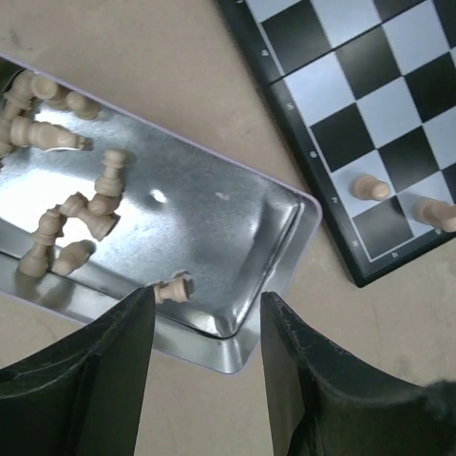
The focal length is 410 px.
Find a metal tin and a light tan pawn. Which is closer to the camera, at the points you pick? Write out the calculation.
Metal tin: pixel (215, 222), depth ≈ 26.8 cm
Light tan pawn: pixel (445, 216), depth ≈ 23.1 cm
Depths: 23.1 < 26.8
Closer: light tan pawn
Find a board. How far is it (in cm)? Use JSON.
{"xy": [413, 85], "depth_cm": 24.5}
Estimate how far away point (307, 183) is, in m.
0.26
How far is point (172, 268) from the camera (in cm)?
27.3
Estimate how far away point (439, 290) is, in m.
0.29
